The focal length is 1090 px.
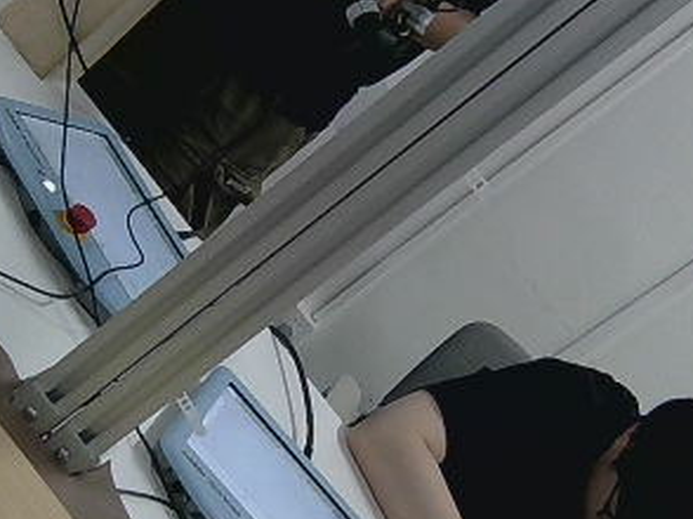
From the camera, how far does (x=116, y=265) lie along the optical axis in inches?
42.66

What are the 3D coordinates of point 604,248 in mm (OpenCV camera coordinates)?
(587, -23, 2506)

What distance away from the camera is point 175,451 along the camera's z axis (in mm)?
955

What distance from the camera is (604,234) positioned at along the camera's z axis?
2.501 m

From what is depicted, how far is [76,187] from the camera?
1.130 metres

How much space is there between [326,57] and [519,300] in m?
1.114

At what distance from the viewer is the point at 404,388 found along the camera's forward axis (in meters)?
1.886

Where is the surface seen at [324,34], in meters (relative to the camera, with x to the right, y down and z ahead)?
(-0.033, -0.324, 1.597)

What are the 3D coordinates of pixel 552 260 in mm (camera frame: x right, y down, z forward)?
(475, 4, 2536)

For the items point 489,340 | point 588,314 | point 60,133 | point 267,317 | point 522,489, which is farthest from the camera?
point 588,314

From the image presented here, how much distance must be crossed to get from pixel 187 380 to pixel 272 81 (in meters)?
1.036

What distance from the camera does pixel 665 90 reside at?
2.415m

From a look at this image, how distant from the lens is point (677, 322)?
249.7cm

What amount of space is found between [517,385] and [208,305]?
0.871 metres

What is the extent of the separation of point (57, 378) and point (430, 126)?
275 mm

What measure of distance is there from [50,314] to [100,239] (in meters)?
0.126

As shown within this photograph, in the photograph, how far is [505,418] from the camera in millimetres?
1402

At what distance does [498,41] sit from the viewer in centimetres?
58.2

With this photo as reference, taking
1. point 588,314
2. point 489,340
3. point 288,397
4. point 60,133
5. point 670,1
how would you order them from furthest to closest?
point 588,314
point 489,340
point 288,397
point 60,133
point 670,1

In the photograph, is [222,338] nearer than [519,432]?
Yes

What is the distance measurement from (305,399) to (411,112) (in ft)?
2.556

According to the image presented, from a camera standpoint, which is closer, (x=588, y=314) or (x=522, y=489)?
(x=522, y=489)

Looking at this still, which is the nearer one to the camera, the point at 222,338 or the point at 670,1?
the point at 670,1
